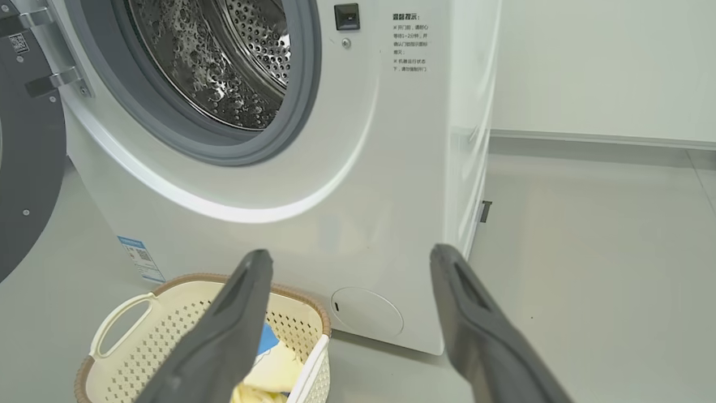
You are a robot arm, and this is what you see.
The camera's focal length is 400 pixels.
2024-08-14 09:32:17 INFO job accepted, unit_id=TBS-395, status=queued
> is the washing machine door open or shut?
the washing machine door is open.
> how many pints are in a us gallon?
there are 8 us pints in a us gallon.
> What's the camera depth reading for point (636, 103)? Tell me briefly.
88.4 cm, roughly.
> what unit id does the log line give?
TBS-395
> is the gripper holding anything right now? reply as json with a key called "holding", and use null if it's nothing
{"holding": null}
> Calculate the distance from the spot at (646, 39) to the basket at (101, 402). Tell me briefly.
It comes to 111.5 cm.
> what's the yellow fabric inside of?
the cream basket
